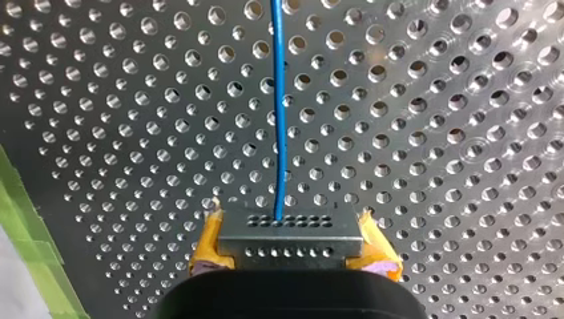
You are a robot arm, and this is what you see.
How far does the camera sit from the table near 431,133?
22.4 cm from the camera.
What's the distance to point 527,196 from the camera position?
The depth is 23.6 cm.
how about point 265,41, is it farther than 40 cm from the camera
nope
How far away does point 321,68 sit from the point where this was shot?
It's about 21.6 cm away.
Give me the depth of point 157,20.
Estimated at 21.8 cm.
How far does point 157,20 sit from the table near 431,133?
My estimate is 16.3 cm.
